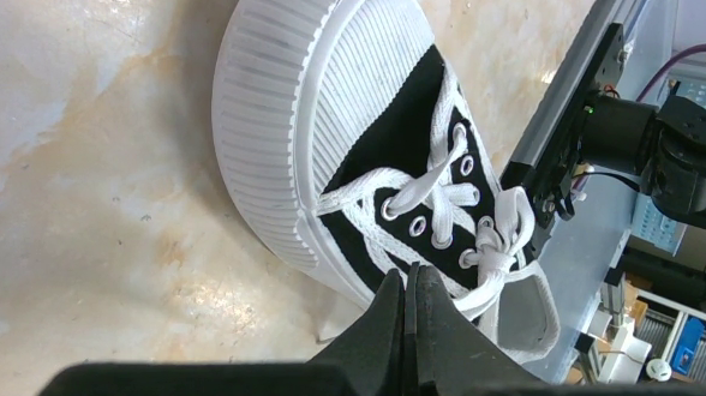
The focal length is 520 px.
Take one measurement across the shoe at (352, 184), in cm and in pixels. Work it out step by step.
Actual span ≈ 9.2 cm
Endpoints: (260, 236), (471, 118)
Apparent span = sqrt((471 - 260)^2 + (236 - 118)^2) = 242 px
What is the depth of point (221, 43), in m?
0.147
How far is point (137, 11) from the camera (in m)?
0.140
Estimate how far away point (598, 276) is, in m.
0.831
